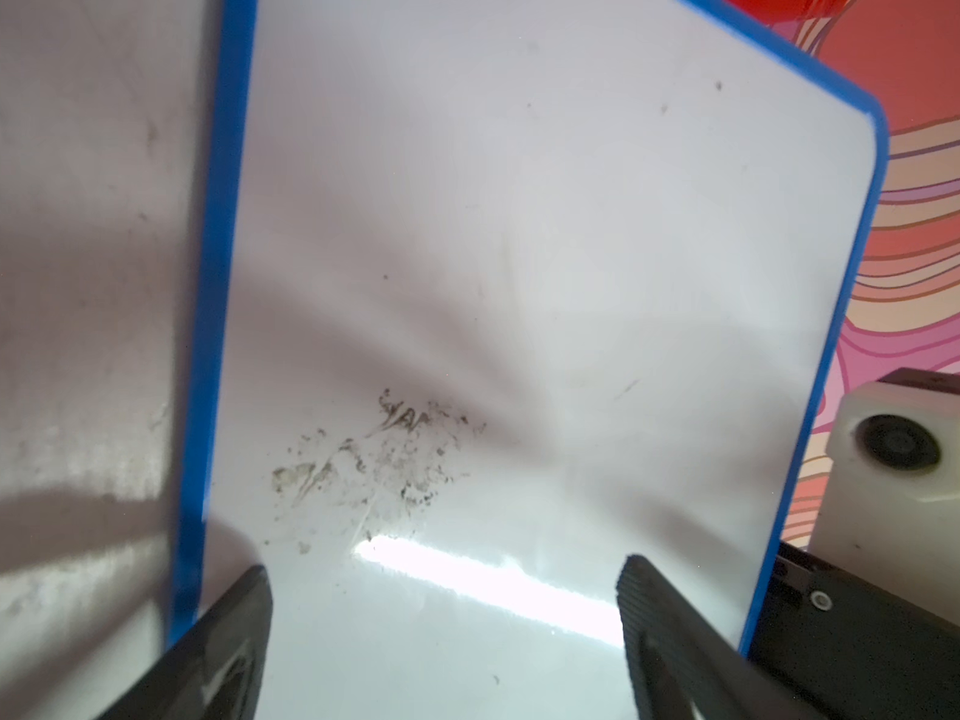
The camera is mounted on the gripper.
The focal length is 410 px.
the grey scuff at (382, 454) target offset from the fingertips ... left: 13 mm, then up: 16 mm, then forward: 26 mm
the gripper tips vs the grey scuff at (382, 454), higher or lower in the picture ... lower
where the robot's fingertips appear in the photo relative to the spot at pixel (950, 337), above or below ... below
